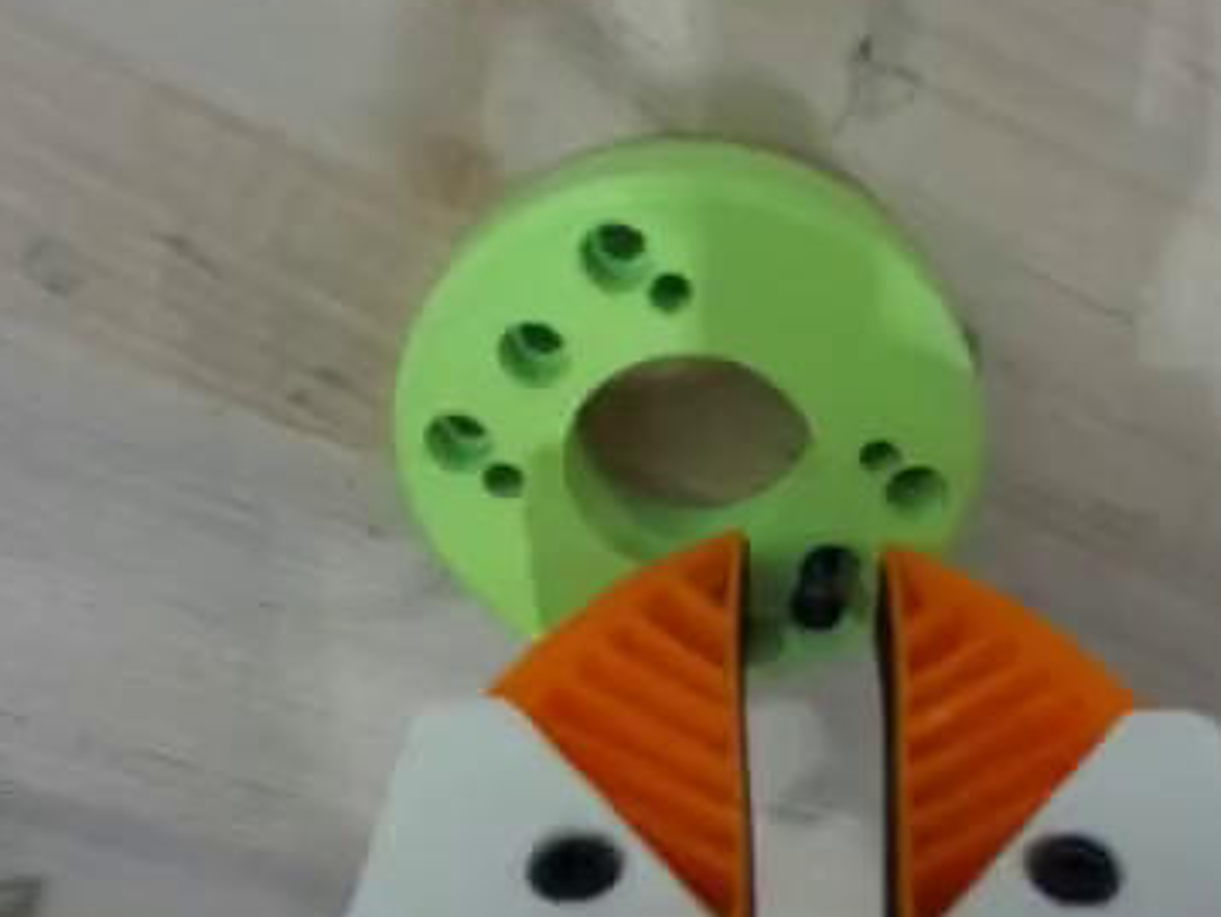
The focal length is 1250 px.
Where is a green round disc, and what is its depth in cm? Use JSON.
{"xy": [683, 247], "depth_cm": 16.7}
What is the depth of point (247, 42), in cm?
17.0
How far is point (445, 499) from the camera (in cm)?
18.9
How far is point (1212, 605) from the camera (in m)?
0.229
